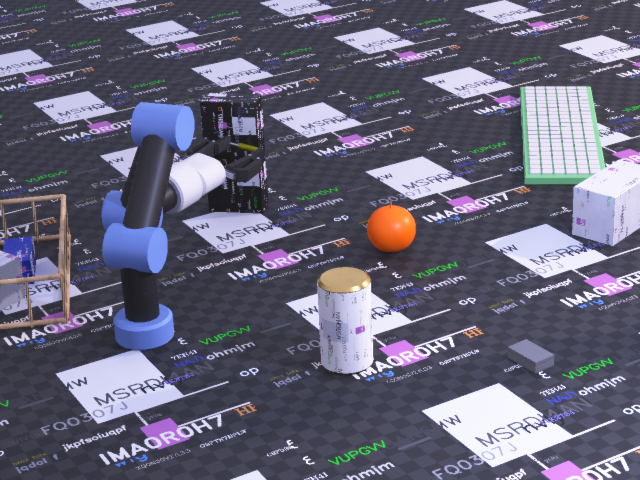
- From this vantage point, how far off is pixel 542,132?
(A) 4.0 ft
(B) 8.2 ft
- B
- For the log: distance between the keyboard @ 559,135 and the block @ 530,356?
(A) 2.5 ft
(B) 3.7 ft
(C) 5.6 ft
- A
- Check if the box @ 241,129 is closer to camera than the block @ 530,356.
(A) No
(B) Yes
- A
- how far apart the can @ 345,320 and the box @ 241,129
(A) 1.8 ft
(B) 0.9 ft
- A
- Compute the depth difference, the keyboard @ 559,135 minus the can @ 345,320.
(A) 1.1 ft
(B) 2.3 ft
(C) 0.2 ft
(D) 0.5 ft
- B
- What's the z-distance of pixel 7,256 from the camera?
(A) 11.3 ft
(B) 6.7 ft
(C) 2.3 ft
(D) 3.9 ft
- B
